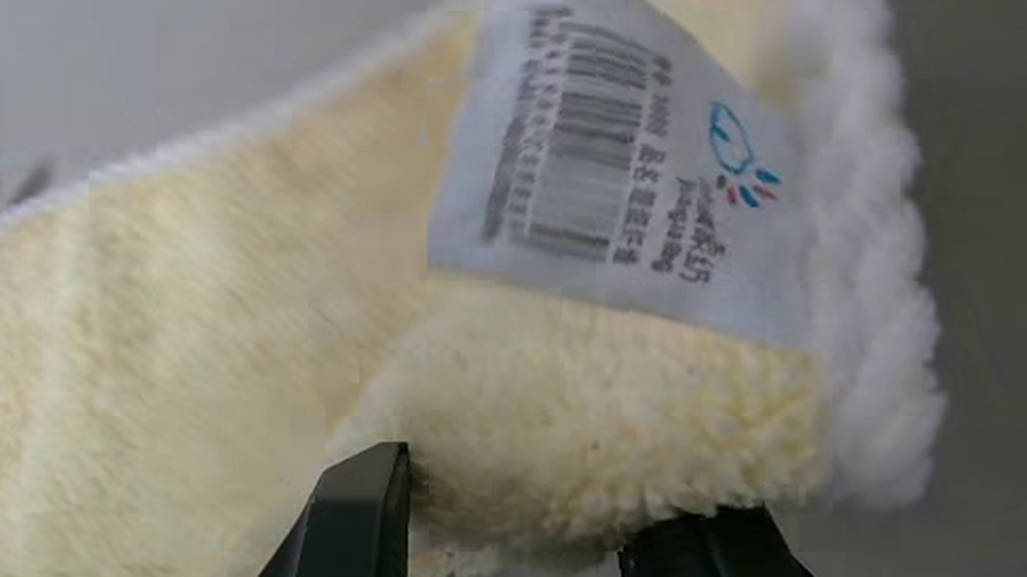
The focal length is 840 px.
1. How wide is the white tag at (626, 163), so I know how far to open the claw (metres)? Roughly is fine. Just the number.
0.04
2. the depth at the white tag at (626, 163) (metres)? Roughly is fine. Just the number.
0.08
